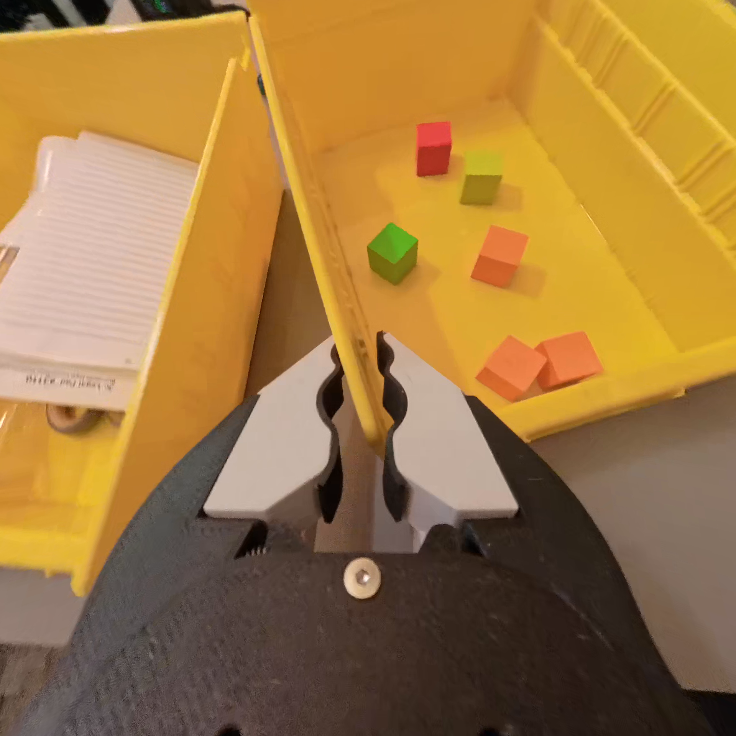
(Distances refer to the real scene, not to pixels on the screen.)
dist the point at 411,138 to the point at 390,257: 14 cm
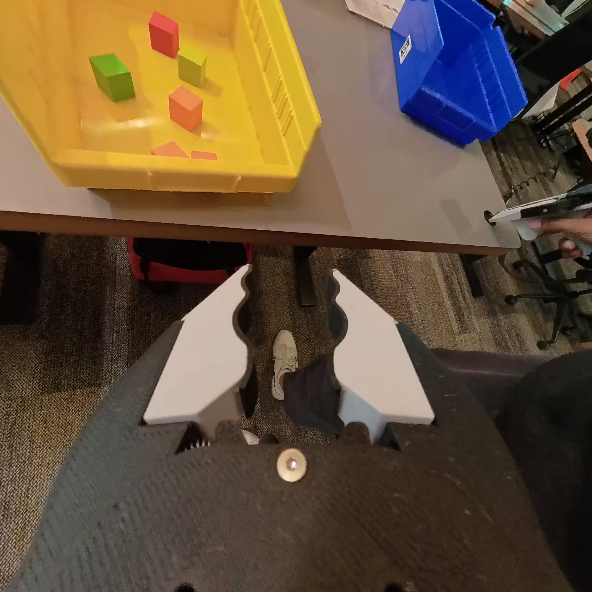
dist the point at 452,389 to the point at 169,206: 29 cm
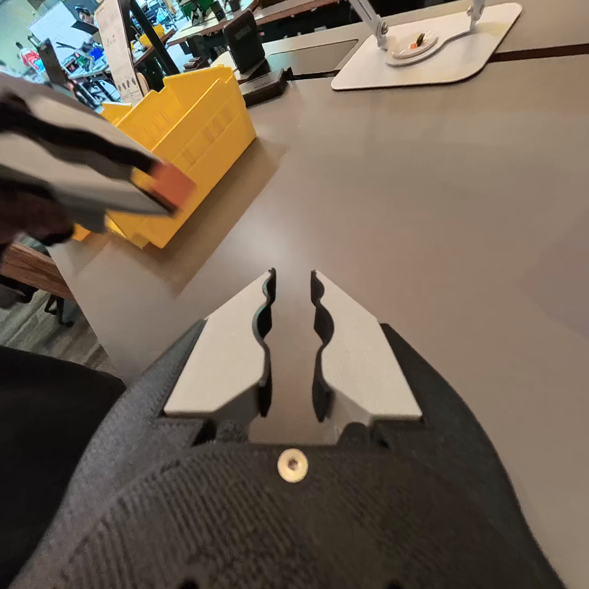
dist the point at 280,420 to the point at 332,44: 69 cm
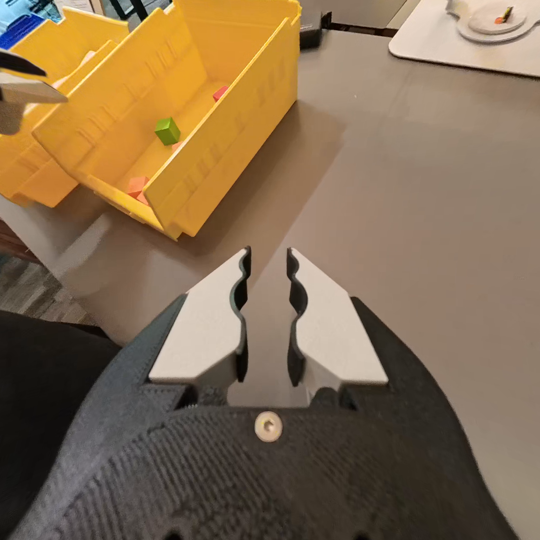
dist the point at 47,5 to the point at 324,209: 619 cm
